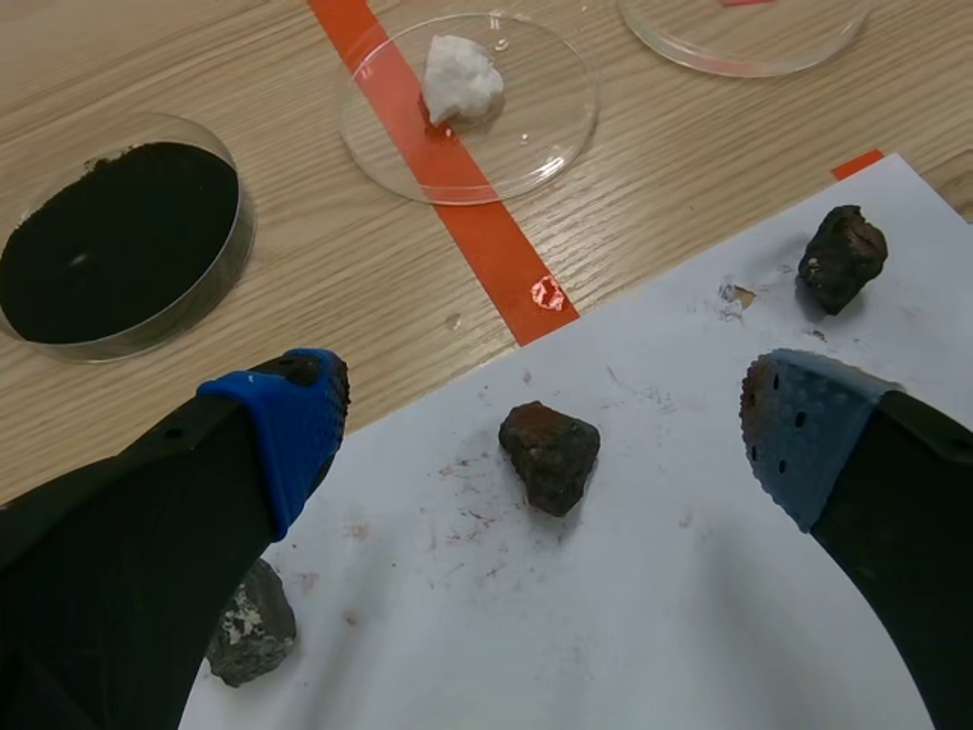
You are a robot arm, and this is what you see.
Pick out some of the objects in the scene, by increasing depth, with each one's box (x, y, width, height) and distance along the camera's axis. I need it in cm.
- dark brown rock: [207, 560, 89, 127]; 12.9 cm
- dark brown rock: [499, 402, 102, 115]; 14.2 cm
- white paper sheet: [182, 157, 791, 573]; 14.8 cm
- dark brown rock: [798, 205, 90, 110]; 15.7 cm
- orange tape strip: [309, 0, 269, 345]; 18.1 cm
- orange tape strip: [832, 149, 53, 30]; 19.2 cm
- black powder: [0, 143, 240, 201]; 19.5 cm
- white rock: [423, 35, 80, 90]; 20.0 cm
- clear glass dish: [339, 12, 260, 193]; 20.7 cm
- clear glass dish: [0, 114, 255, 248]; 21.4 cm

